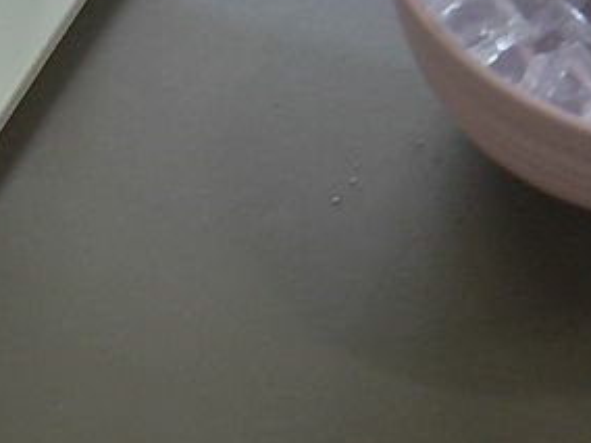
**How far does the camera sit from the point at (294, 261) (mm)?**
328

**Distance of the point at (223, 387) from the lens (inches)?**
12.0

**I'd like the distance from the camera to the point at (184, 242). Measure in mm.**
334

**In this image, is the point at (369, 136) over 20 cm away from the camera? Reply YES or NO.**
YES

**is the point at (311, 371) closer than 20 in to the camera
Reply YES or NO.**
YES

